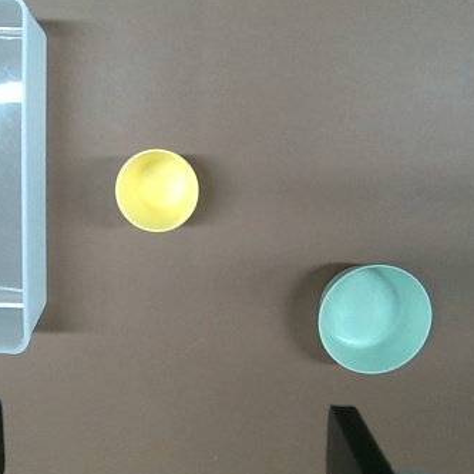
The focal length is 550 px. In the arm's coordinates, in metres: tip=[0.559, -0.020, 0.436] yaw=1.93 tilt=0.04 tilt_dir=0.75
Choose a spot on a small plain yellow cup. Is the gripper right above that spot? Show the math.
Small plain yellow cup: at (157, 187)
Where the gripper would land: (184, 233)
Offset right in the image: about -0.027 m
Offset up in the image: about 0.052 m
Image right, in the arm's axes = (cos(yaw), sin(yaw)) = (cos(1.93), sin(1.93)) = (-0.352, 0.936)
Image up, in the arm's axes = (-sin(yaw), cos(yaw)) = (-0.936, -0.352)
Move = offset right * image right + offset up * image up = -0.027 * (-0.352, 0.936) + 0.052 * (-0.936, -0.352) = (-0.039, -0.044) m
Target = tip + move = (0.559, -0.020) + (-0.039, -0.044) = (0.520, -0.064) m
Length of the move = sqrt((-0.039)^2 + (-0.044)^2) = 0.059 m
Lined up (within 0.02 m)? 0.059 >= 0.02, so no
